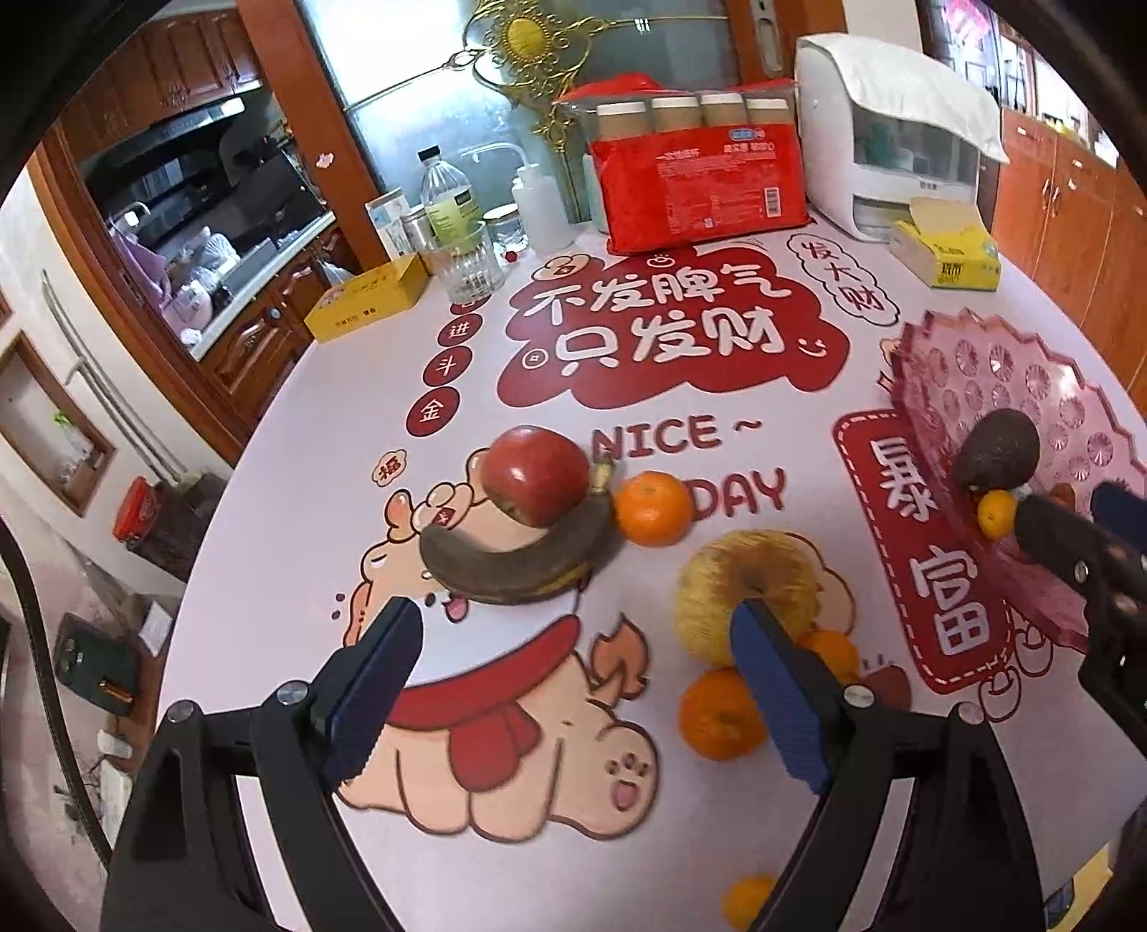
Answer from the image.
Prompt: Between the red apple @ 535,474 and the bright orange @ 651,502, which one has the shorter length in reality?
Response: bright orange

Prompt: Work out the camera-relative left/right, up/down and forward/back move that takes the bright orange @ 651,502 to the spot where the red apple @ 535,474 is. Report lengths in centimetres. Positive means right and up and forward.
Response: [-6.3, 1.6, 0.6]

